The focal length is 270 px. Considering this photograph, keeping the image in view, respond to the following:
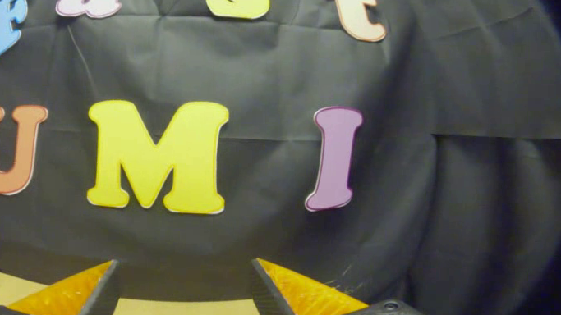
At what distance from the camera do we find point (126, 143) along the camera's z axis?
1.696 feet

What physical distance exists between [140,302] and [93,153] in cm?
50.9

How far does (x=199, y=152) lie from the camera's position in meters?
0.58

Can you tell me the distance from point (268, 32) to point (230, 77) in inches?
7.79

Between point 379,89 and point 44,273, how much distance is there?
45.18 inches

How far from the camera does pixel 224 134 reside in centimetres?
59.7

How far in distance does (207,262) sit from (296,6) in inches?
33.83

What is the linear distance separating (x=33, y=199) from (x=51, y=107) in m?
0.28

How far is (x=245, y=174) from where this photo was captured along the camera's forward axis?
612 mm

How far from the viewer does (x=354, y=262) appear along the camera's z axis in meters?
0.73

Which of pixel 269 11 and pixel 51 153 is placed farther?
pixel 269 11

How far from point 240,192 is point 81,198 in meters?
0.39

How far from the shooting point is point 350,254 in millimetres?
723

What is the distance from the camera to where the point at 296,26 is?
681 millimetres

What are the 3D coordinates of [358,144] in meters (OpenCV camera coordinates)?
(0.220, -0.037, 0.711)

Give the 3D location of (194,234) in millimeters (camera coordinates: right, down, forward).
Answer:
(-195, 211, 581)

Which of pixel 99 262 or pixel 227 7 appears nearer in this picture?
pixel 99 262

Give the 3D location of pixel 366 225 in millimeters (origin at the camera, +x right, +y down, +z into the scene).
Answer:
(269, 219, 732)

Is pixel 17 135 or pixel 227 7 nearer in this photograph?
pixel 17 135

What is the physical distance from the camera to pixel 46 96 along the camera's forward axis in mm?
448

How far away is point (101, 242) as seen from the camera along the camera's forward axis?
502 mm
